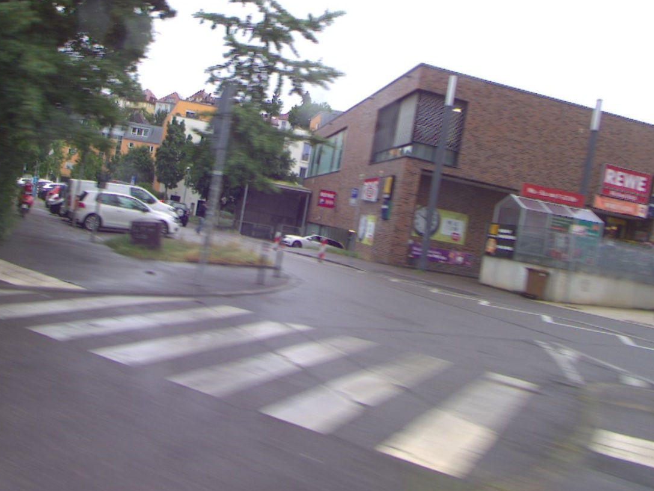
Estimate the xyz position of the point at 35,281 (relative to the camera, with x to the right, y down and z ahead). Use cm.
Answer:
(-437, 53, 845)

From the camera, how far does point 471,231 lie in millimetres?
31384

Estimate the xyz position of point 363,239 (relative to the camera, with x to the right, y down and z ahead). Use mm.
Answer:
(1912, -317, 32471)

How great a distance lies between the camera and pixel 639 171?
32.8m

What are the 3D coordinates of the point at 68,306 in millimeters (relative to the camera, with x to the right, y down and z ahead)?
(-3381, 772, 7436)

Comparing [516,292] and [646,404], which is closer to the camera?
[646,404]

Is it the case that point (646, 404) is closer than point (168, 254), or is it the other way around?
point (646, 404)

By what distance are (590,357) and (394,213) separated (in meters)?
18.0

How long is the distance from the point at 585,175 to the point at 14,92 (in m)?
24.7

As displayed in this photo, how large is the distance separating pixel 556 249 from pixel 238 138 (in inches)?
547

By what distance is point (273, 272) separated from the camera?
15.2 metres

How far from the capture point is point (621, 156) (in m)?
32.3

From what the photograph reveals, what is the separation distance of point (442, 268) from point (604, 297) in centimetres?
921

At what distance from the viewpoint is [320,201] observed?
4043cm

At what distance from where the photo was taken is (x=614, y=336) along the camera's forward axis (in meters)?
13.8

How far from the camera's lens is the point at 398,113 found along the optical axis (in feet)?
101

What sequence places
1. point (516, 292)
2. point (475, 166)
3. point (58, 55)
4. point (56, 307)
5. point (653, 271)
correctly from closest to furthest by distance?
point (56, 307) < point (58, 55) < point (516, 292) < point (653, 271) < point (475, 166)

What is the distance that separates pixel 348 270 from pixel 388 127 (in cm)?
1252

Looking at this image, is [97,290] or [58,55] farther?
[58,55]

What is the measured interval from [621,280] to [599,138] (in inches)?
438

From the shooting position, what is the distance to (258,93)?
1724 centimetres

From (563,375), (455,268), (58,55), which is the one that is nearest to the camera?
(563,375)

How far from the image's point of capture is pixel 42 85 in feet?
32.1
